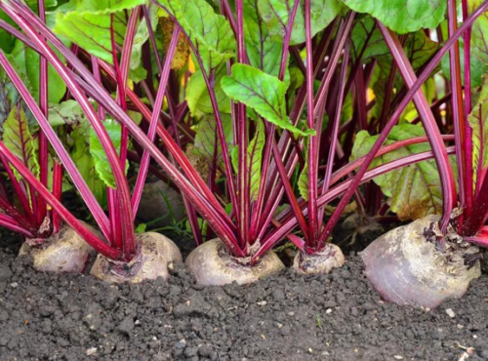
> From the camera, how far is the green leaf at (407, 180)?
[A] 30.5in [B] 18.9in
A
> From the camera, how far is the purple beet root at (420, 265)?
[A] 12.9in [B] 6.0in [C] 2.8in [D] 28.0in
D
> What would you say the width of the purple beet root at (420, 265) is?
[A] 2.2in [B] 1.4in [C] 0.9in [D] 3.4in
D
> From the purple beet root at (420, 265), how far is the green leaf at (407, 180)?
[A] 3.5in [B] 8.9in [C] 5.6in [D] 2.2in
A
